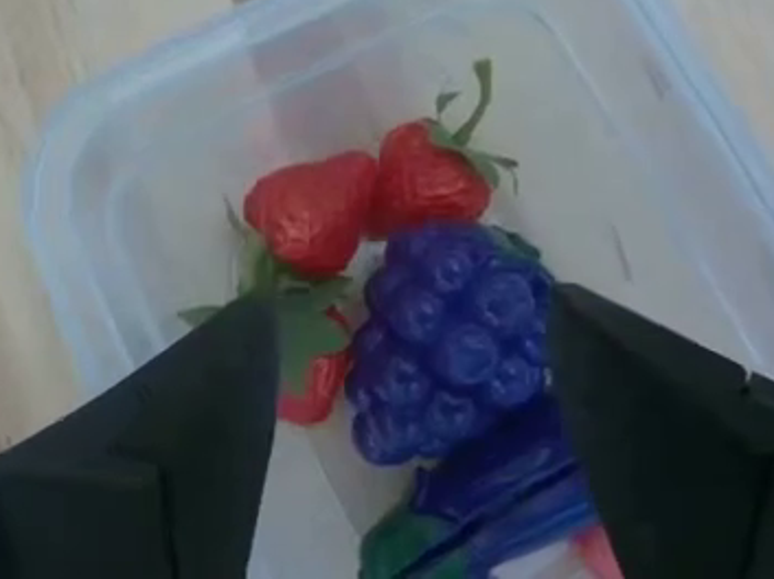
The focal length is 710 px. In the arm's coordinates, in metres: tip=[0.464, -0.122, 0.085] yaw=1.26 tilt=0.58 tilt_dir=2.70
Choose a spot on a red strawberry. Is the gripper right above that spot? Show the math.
Red strawberry: at (308, 202)
Going straight down, the gripper lands at: (373, 320)
Error right in the image ≈ -0.015 m
Error up in the image ≈ 0.028 m
Image right, in the arm's axes = (cos(yaw), sin(yaw)) = (cos(1.26), sin(1.26)) = (0.306, 0.952)
Image up, in the arm's axes = (-sin(yaw), cos(yaw)) = (-0.952, 0.306)
Move = error right × image right + error up × image up = -0.015 × (0.306, 0.952) + 0.028 × (-0.952, 0.306) = (-0.031, -0.006) m
New position = tip + move = (0.464, -0.122) + (-0.031, -0.006) = (0.433, -0.128) m
Length of the move = √((-0.031)² + (-0.006)²) = 0.032 m
Lined up (within 0.02 m)? 0.032 ≥ 0.02, so no
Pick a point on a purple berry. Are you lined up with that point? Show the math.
Purple berry: at (468, 352)
Going straight down, the gripper lands at: (373, 320)
Error right in the image ≈ 0.019 m
Error up in the image ≈ -0.007 m
Image right, in the arm's axes = (cos(yaw), sin(yaw)) = (cos(1.26), sin(1.26)) = (0.306, 0.952)
Image up, in the arm's axes = (-sin(yaw), cos(yaw)) = (-0.952, 0.306)
Move = error right × image right + error up × image up = 0.019 × (0.306, 0.952) + (-0.007) × (-0.952, 0.306) = (0.012, 0.016) m
New position = tip + move = (0.464, -0.122) + (0.012, 0.016) = (0.476, -0.106) m
Length of the move = √(0.012² + 0.016²) = 0.02000 m
Lined up (within 0.02 m)? 0.02000 ≥ 0.02, so no
